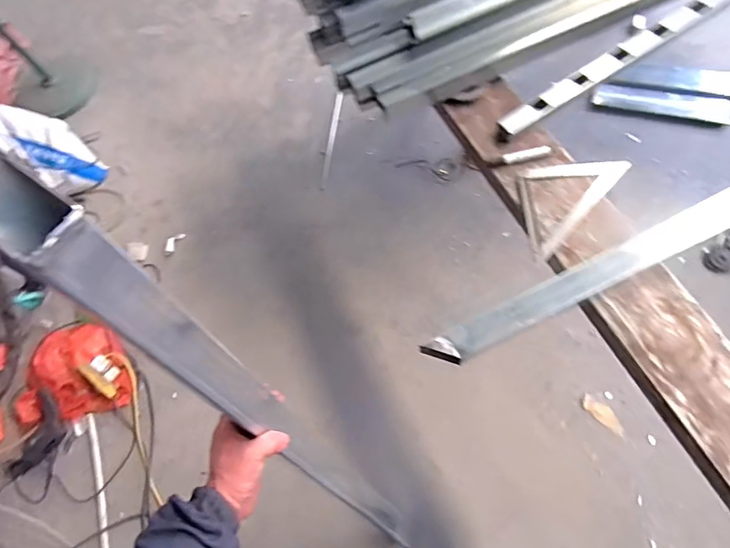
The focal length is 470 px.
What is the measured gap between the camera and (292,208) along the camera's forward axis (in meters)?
1.898

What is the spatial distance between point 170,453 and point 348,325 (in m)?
0.748

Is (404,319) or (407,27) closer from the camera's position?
(407,27)

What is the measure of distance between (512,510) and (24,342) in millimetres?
1786

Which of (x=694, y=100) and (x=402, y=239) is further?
(x=694, y=100)

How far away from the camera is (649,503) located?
130.4 cm

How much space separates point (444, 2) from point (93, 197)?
5.854 ft

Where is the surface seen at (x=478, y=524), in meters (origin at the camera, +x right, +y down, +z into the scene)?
(0.320, 0.705, 1.338)

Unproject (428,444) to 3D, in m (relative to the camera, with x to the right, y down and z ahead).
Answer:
(0.196, 0.521, 1.453)

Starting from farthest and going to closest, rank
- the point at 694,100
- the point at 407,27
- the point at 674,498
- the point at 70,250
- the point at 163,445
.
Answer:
the point at 694,100
the point at 163,445
the point at 674,498
the point at 407,27
the point at 70,250

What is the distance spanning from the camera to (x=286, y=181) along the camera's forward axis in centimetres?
201.2

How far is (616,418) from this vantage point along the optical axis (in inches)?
55.81

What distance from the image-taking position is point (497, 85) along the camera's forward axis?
108.0cm

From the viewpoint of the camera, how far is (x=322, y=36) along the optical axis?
3.839ft

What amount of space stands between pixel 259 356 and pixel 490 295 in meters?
0.785

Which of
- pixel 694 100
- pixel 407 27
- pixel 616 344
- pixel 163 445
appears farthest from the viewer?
pixel 694 100

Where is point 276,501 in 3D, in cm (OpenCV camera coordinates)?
(-25.8, 66.4, 138.7)

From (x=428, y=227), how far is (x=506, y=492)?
0.916 meters

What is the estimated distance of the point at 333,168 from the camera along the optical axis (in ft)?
6.554

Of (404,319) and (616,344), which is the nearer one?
(616,344)

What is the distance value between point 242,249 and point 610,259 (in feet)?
4.483

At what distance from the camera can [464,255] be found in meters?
1.686

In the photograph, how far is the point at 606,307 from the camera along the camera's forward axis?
0.820m
